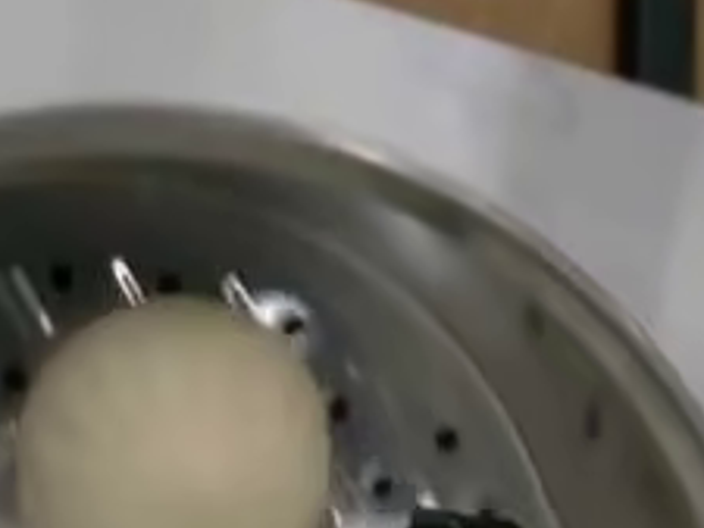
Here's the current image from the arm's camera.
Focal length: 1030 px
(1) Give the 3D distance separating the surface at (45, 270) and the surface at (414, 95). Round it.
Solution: 24 centimetres
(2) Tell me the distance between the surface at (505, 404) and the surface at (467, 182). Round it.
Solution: 19 centimetres
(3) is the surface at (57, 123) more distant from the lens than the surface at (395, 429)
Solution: no
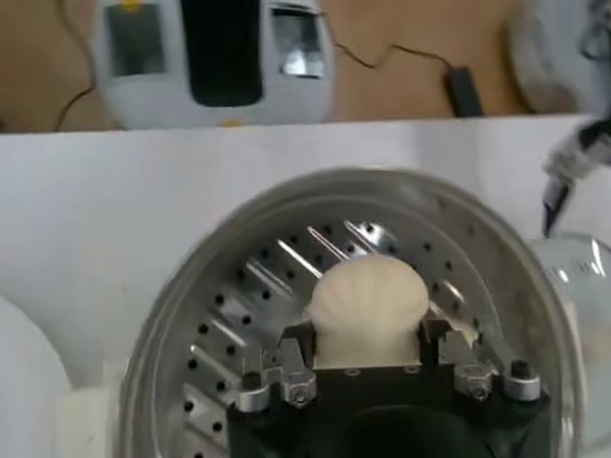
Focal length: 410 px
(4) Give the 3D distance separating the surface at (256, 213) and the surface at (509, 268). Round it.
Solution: 20 centimetres
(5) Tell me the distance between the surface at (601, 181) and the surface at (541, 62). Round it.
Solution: 105 centimetres
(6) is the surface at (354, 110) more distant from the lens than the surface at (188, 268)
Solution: yes
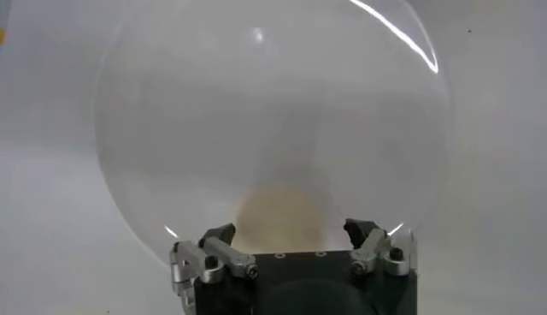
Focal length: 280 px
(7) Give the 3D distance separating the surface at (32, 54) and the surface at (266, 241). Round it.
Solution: 28 centimetres
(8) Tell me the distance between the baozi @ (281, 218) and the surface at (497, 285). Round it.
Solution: 23 centimetres
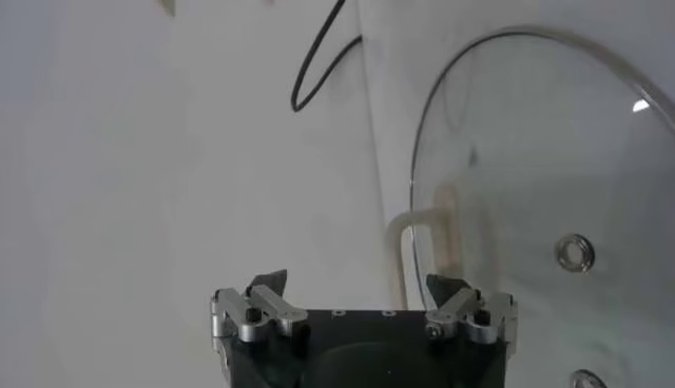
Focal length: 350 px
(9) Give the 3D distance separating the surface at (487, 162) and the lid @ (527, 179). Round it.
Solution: 4 centimetres
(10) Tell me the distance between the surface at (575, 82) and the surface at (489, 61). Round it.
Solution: 6 centimetres
